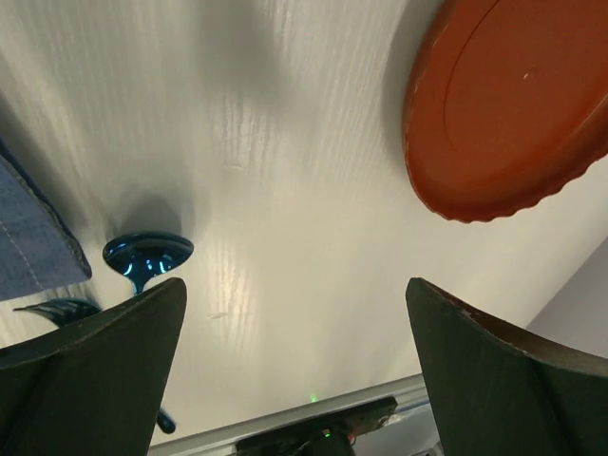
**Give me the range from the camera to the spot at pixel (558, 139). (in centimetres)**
24.0 cm.

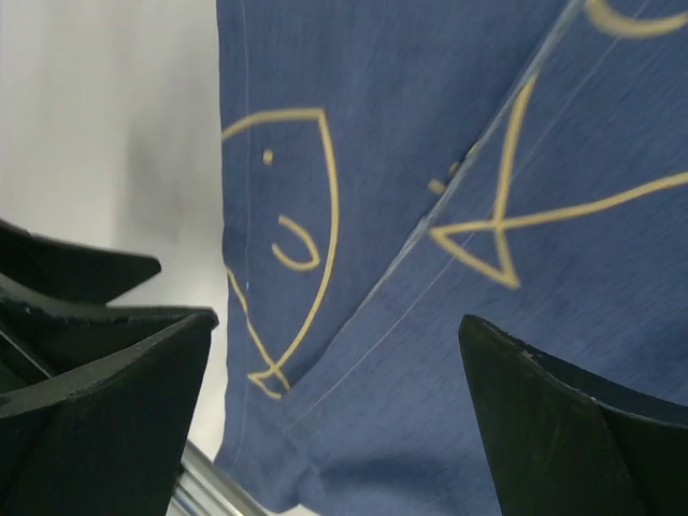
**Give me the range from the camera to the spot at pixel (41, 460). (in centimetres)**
6.4 cm.

